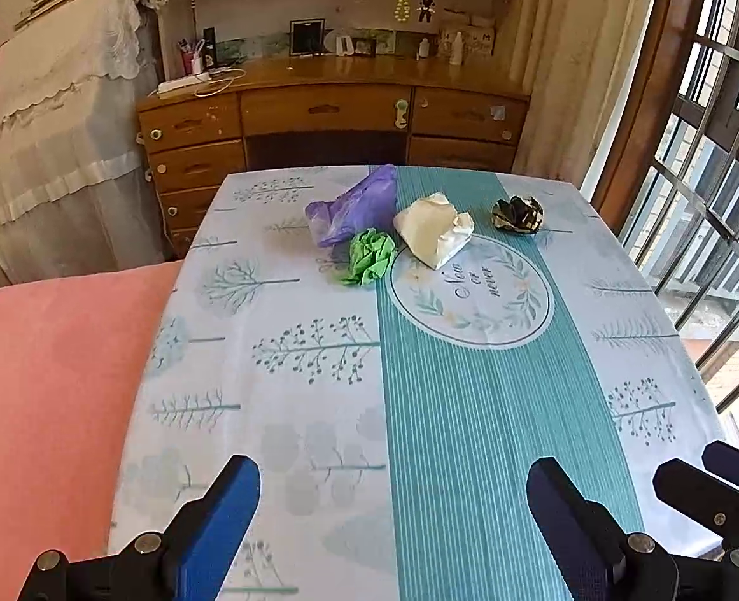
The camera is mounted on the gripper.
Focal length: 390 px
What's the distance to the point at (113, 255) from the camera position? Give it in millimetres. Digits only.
1212
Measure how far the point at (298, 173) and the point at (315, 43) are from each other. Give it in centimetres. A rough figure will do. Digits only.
99
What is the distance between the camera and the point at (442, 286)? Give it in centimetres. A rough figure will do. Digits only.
45
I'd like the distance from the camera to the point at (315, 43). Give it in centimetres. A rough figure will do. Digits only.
127
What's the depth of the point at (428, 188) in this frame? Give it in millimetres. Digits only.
627
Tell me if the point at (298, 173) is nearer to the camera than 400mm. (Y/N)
N
